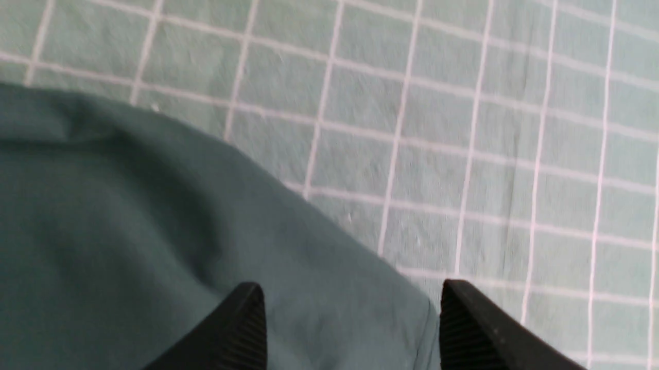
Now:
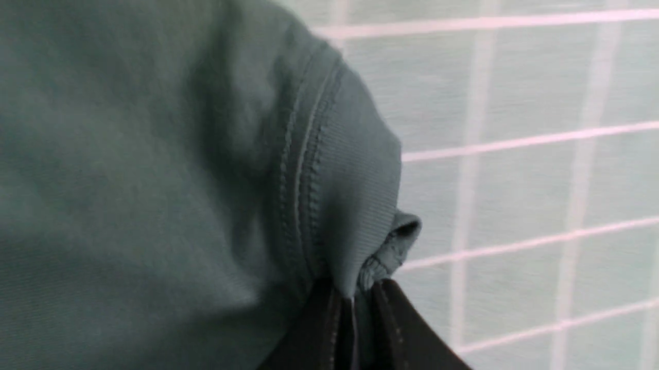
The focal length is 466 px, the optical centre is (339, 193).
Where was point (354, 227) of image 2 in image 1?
out of view
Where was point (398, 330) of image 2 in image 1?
on the gripper
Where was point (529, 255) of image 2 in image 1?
out of view
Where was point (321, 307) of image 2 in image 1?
on the gripper
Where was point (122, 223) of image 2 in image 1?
out of view
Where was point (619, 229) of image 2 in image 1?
out of view
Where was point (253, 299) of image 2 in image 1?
out of view
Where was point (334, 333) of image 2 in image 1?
on the gripper
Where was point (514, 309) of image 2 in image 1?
out of view
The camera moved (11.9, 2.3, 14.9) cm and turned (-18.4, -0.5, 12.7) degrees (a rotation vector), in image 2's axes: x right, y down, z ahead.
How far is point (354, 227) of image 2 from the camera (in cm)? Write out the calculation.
Match in image 1: out of view, so can't triangulate
Depth by eye ≈ 10.6 cm
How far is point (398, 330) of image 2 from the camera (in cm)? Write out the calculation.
Match in image 1: it moves with the camera, so can't triangulate
Depth by eye ≈ 8.8 cm
